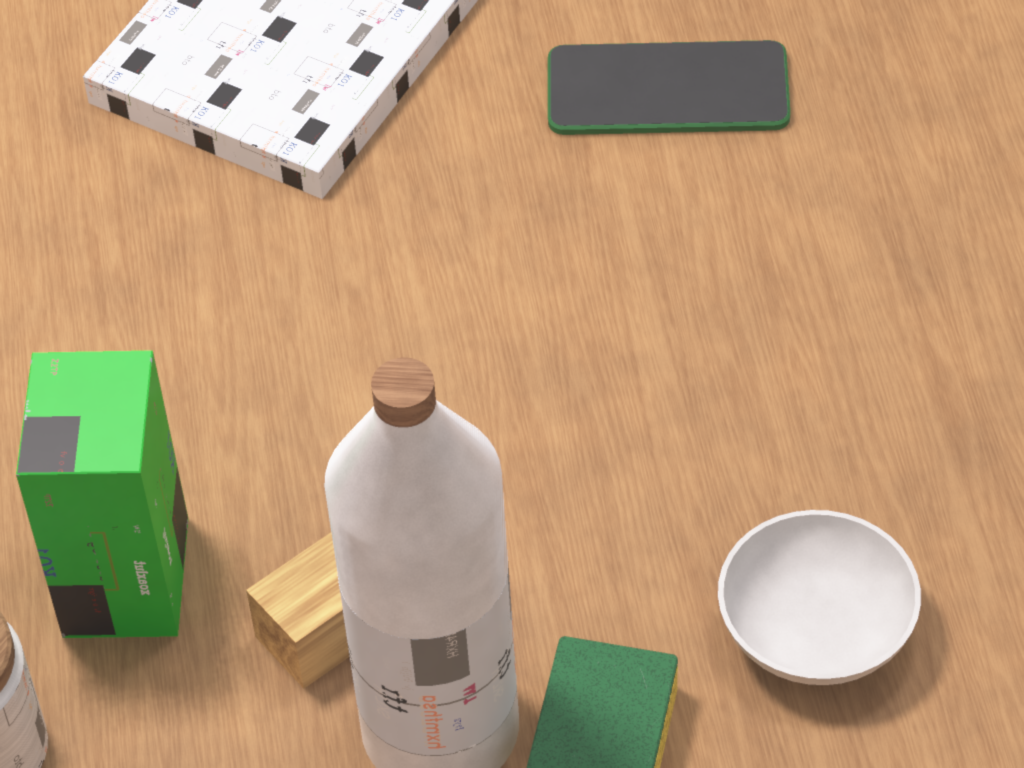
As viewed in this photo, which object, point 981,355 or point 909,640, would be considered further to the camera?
point 981,355

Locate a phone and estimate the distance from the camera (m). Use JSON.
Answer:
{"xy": [668, 87], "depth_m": 1.971}

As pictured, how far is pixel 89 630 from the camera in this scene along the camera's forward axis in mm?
1732

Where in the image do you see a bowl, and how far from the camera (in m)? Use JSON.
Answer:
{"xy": [819, 596], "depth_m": 1.732}

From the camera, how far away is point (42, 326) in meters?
1.880

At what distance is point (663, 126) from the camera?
1.952 meters

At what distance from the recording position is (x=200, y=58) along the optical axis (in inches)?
77.84

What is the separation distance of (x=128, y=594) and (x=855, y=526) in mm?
411

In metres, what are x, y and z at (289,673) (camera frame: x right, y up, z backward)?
(-0.125, -0.163, -1.719)

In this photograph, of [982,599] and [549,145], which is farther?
[549,145]

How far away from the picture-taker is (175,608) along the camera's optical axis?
1.728m

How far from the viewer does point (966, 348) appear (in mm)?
1842

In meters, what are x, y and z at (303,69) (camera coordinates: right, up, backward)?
(-0.134, 0.203, -1.968)

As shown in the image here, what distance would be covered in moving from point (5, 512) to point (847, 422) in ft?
1.640

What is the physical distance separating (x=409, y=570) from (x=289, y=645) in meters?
0.211

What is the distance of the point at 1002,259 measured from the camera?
74.14 inches

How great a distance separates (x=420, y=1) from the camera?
6.565ft

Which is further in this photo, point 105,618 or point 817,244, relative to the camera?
point 817,244

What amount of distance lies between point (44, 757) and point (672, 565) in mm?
371
